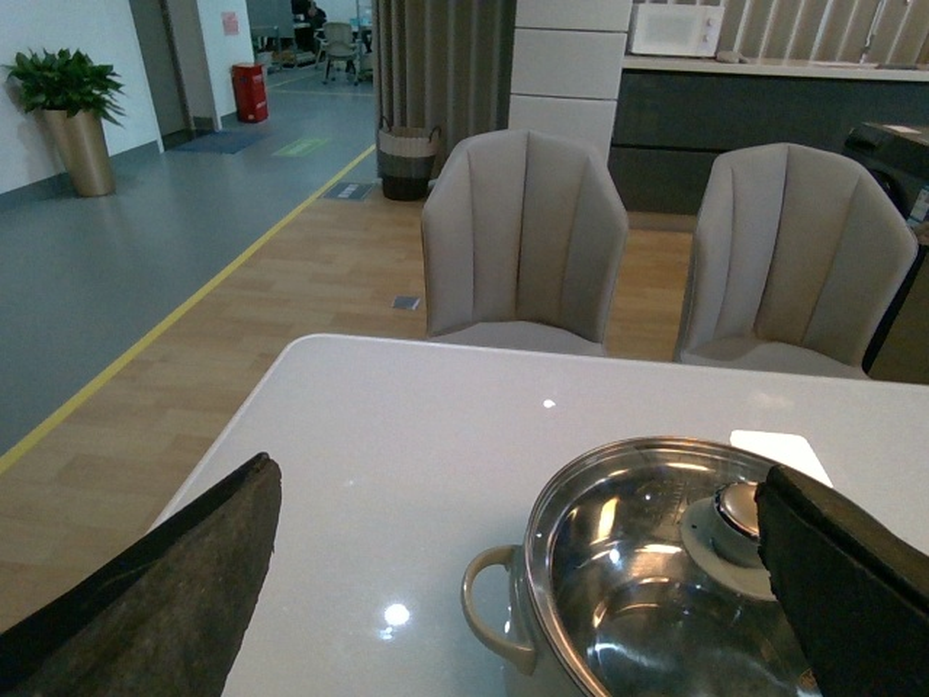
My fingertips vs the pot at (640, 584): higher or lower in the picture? Higher
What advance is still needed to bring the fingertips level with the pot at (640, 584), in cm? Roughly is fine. About 21 cm
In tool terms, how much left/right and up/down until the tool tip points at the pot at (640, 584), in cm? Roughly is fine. Right by 13 cm, down by 30 cm
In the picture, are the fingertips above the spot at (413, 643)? Yes
